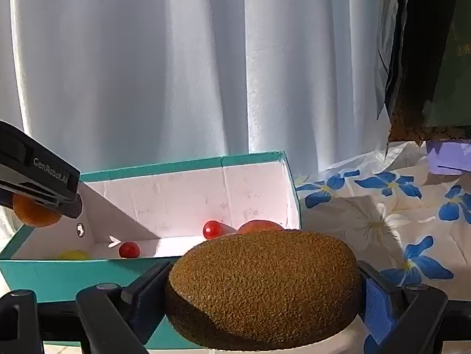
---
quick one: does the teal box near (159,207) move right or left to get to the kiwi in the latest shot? Right
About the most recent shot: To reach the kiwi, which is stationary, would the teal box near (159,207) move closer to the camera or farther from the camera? Closer
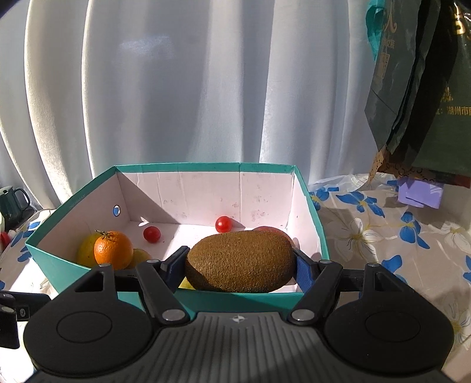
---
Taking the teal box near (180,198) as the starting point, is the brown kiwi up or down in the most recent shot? Down
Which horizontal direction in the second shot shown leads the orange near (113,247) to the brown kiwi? Right
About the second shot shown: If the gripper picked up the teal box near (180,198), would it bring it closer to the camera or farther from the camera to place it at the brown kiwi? Closer
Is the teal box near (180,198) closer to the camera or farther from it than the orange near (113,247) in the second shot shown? Farther
